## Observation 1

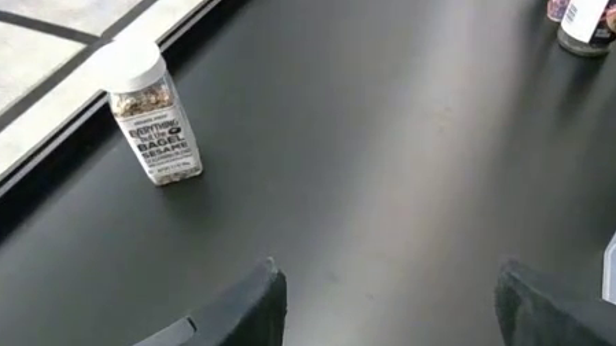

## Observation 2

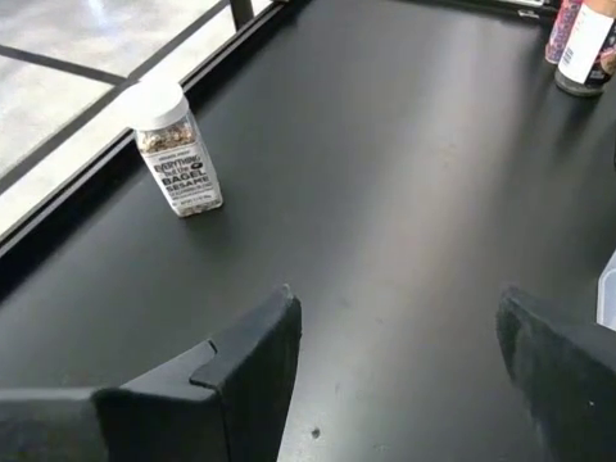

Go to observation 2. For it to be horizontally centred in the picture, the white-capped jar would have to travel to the right.
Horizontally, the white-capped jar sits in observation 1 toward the left.
